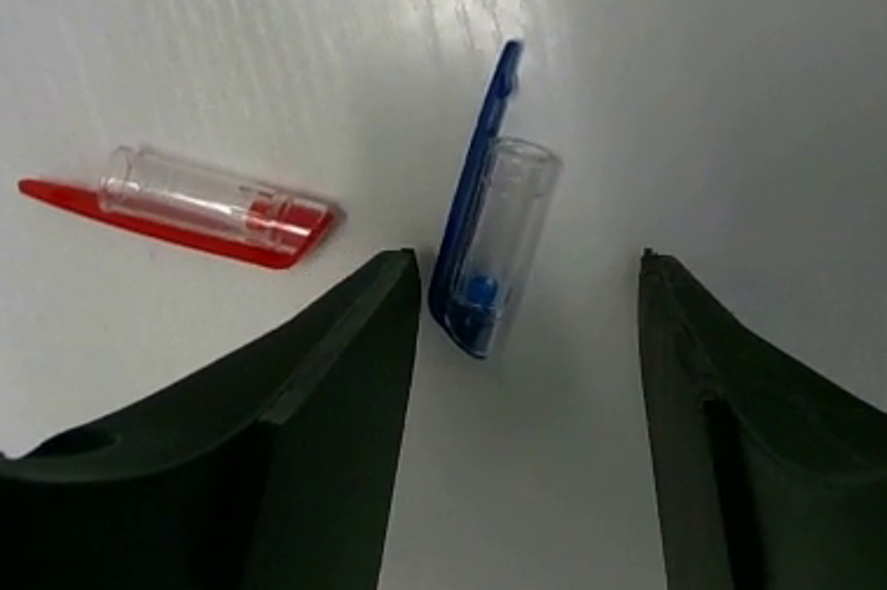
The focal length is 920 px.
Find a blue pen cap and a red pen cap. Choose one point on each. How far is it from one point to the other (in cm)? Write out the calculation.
Blue pen cap: pixel (487, 214), depth ≈ 14.9 cm
Red pen cap: pixel (193, 209), depth ≈ 15.0 cm
Gap in the image plane ≈ 4.8 cm
Depth gap = 15.0 - 14.9 = 0.1 cm
Total distance = √(gap in the image plane² + depth gap²) = √(4.8² + 0.1²) = 4.8 cm
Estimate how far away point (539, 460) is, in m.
0.158
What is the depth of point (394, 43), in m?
0.145
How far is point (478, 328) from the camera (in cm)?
15.3
